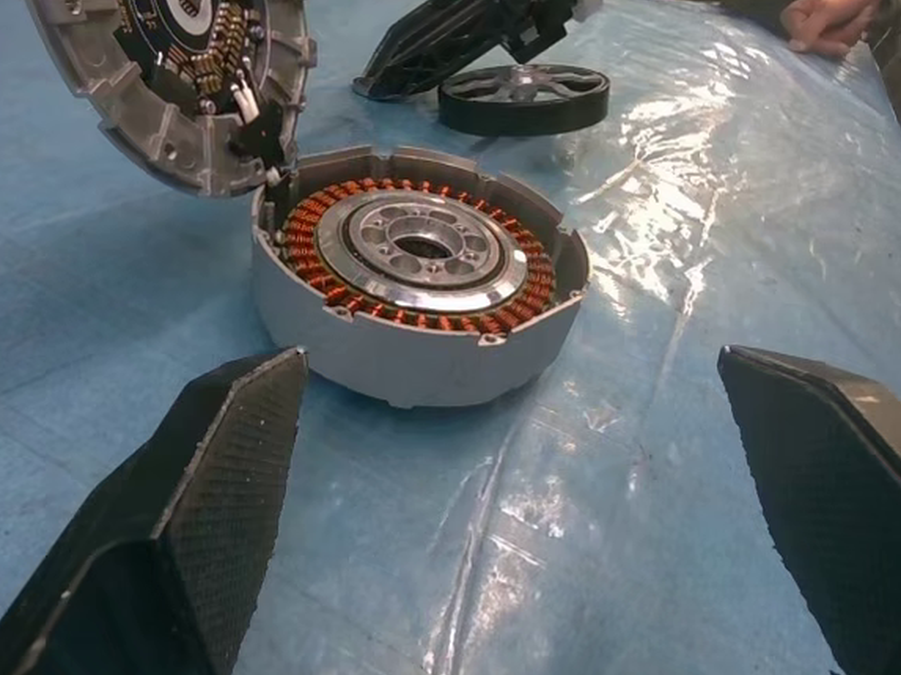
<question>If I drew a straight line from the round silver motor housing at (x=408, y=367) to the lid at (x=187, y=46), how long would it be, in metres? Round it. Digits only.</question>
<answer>0.09</answer>
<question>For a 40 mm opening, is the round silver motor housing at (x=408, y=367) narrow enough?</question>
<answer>No</answer>
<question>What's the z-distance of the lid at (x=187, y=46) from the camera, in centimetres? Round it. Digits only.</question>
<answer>15</answer>
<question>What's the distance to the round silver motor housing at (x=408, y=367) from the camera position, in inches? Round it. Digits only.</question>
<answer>6</answer>
